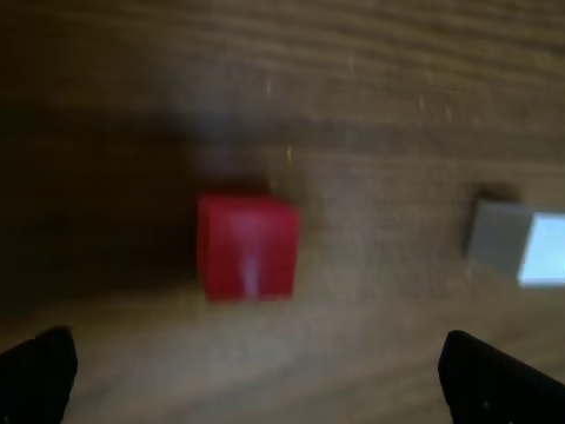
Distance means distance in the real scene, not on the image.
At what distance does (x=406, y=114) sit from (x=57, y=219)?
126mm

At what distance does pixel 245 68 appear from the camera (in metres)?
0.122

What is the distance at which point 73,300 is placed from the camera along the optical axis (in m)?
0.120

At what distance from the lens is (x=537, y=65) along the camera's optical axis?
160 mm

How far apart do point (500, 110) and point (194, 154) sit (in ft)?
0.403

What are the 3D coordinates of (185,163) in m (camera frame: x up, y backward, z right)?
(0.016, -0.122, -0.032)

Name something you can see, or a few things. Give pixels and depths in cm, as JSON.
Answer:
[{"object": "white cube", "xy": [530, 240], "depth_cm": 14.2}, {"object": "red cube", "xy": [246, 246], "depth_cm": 10.7}]

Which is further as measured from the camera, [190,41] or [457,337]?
[190,41]

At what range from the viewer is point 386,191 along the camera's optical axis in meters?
0.150

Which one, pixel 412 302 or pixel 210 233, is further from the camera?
pixel 412 302

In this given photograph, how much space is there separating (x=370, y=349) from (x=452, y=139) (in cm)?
9.2

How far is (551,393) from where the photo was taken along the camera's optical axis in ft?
0.222

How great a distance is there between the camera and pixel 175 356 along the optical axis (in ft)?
0.446

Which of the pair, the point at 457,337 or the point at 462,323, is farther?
the point at 462,323

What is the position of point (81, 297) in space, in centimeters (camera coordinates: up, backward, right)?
(-2.8, -12.0, -6.6)

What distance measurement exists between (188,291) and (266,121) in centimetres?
6.5

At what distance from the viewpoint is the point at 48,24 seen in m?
0.102

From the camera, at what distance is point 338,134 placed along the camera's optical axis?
13.8 centimetres
